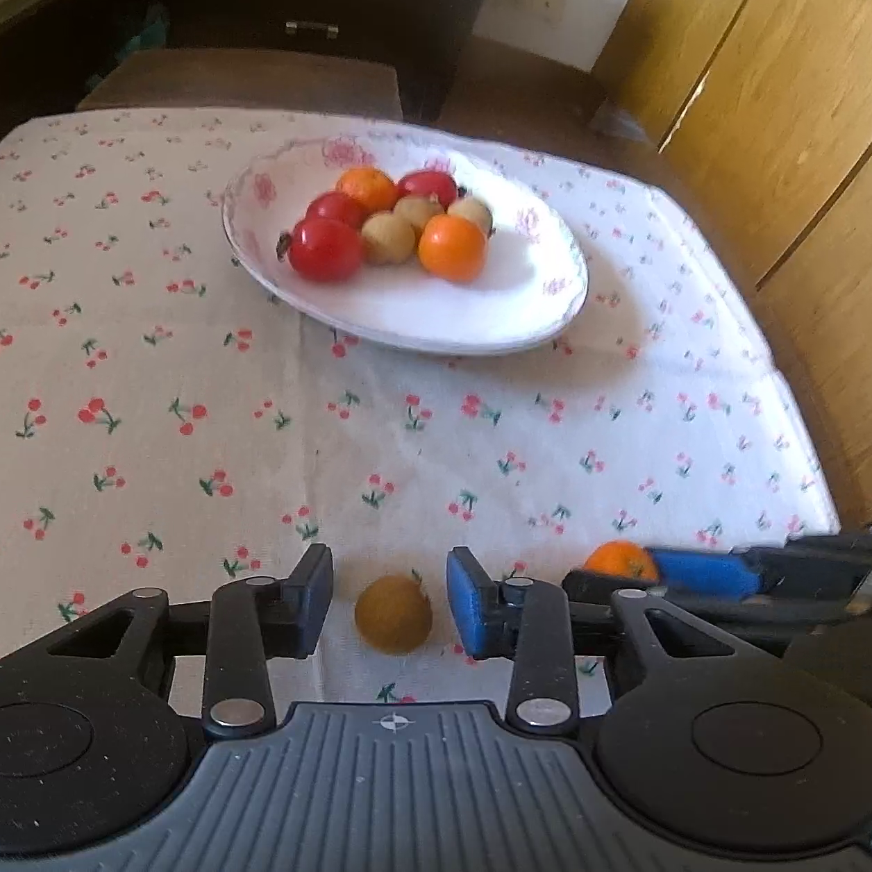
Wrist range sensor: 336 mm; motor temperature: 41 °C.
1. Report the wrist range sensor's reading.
The wrist range sensor reads 336 mm.
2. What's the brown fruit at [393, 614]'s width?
25 millimeters
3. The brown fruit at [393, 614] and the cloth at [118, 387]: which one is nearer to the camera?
the brown fruit
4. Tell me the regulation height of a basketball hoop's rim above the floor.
A regulation basketball rim is 10 feet, or about 3.05 metres, above the floor.
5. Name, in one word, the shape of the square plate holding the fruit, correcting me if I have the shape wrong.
Oval
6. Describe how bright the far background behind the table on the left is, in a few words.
Very dark and shadowy.
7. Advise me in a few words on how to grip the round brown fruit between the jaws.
Close slowly and squeeze gently.
